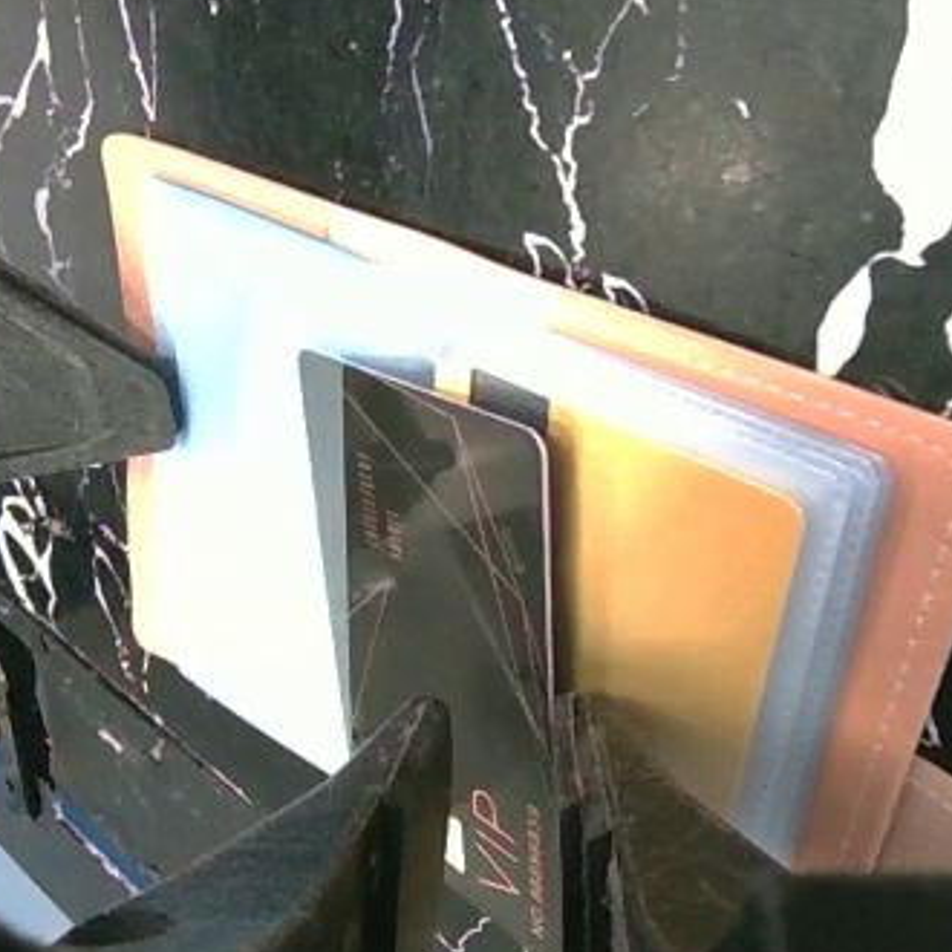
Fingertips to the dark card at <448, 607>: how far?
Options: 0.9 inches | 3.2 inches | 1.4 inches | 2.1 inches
0.9 inches
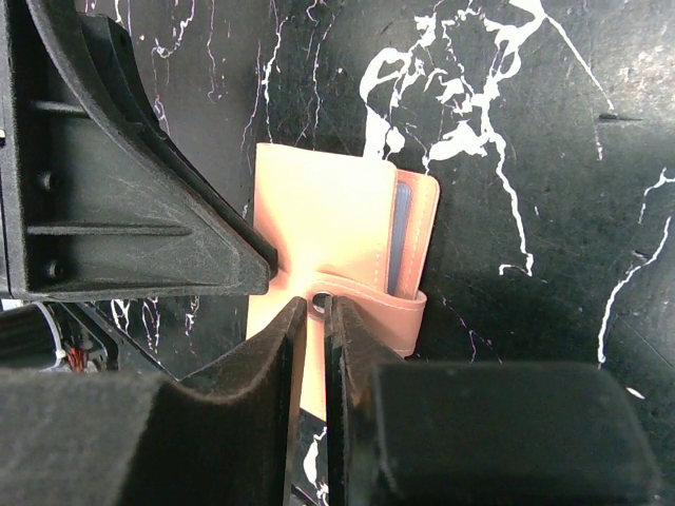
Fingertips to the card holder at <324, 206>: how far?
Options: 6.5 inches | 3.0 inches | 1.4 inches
1.4 inches
